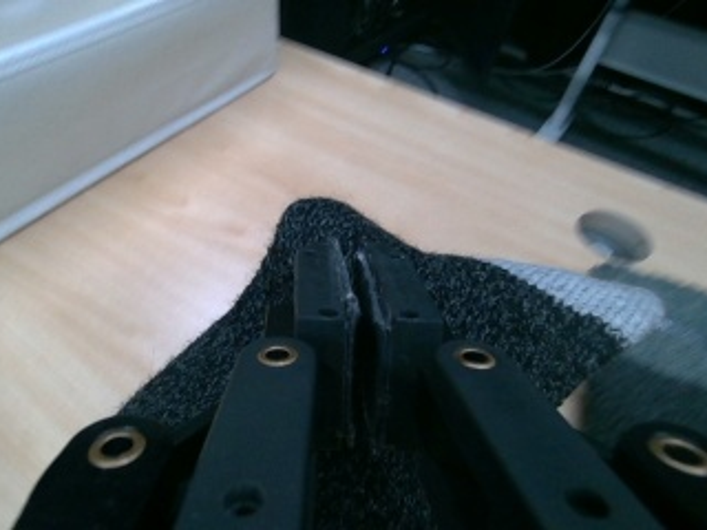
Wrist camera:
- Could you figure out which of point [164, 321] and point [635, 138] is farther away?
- Point [635, 138].
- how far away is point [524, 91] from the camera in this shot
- 1.76 m.
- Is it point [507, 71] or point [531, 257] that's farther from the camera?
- Point [507, 71].
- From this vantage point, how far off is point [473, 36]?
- 1.49 m.
